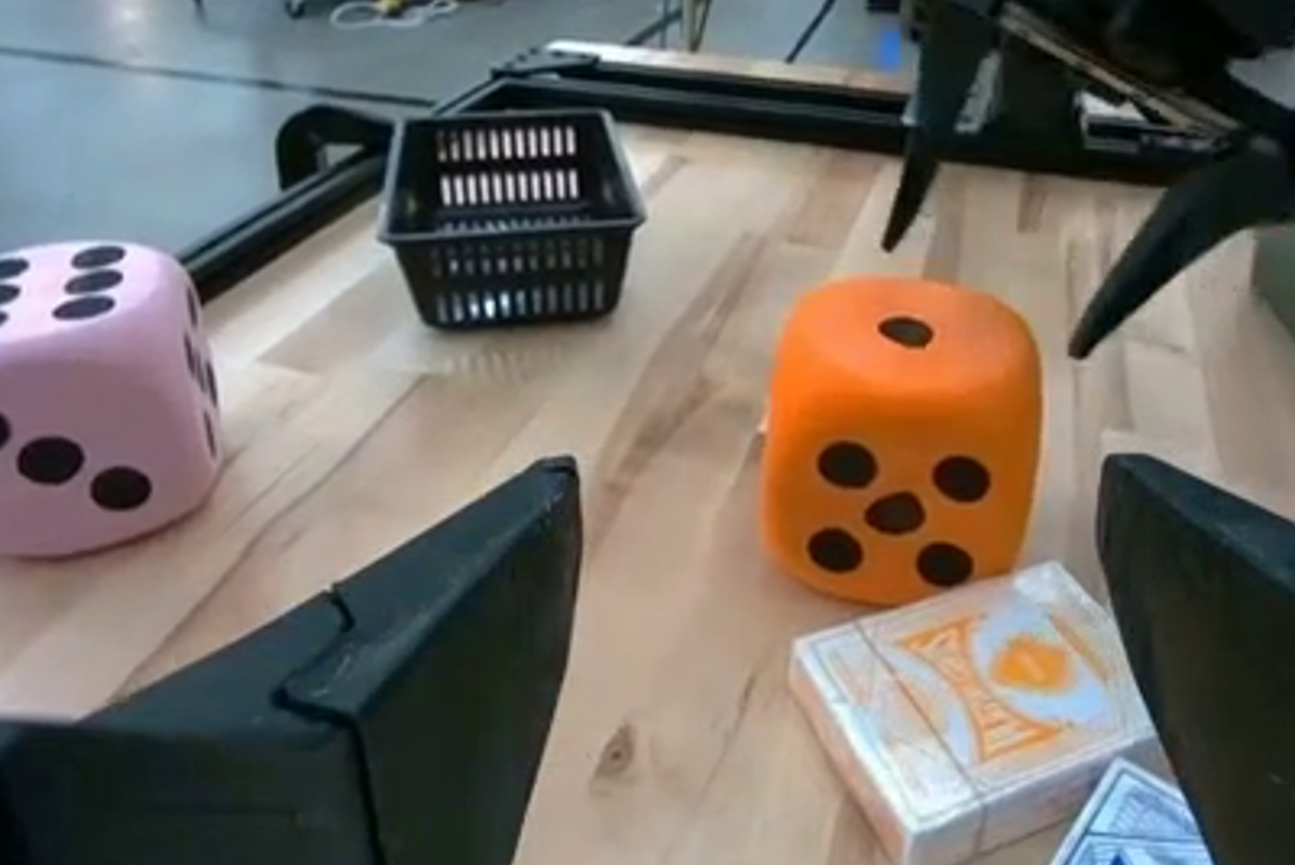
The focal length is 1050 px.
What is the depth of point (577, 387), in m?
0.44
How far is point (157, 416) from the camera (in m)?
0.33
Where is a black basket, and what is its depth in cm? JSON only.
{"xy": [509, 189], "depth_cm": 58.0}
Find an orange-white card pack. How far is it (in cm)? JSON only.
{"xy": [972, 698], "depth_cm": 27.8}
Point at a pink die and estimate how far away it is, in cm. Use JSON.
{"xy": [50, 364], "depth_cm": 30.9}
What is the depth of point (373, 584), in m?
0.07
